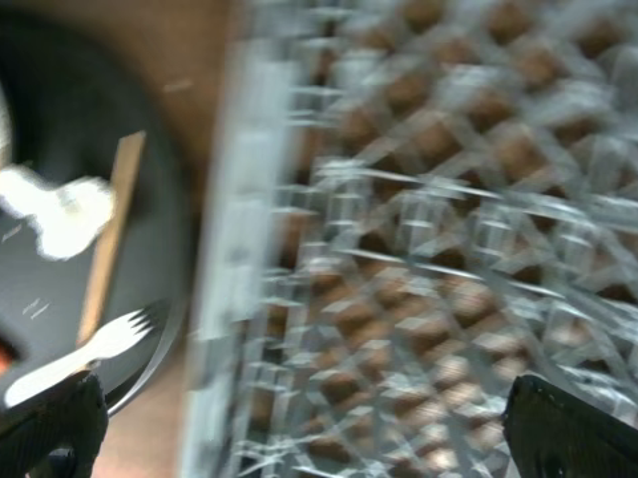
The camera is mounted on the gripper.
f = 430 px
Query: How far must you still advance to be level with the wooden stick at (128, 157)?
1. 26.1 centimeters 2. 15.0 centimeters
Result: 1. 26.1 centimeters
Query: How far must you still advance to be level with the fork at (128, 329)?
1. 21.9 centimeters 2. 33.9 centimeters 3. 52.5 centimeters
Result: 1. 21.9 centimeters
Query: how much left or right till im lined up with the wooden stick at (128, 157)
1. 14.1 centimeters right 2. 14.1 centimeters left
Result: 2. 14.1 centimeters left
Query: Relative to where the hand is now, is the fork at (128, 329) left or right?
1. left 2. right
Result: 1. left
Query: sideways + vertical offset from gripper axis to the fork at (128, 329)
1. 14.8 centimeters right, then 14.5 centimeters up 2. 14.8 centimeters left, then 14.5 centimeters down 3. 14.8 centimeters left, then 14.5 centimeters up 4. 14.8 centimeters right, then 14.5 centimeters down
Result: 2. 14.8 centimeters left, then 14.5 centimeters down
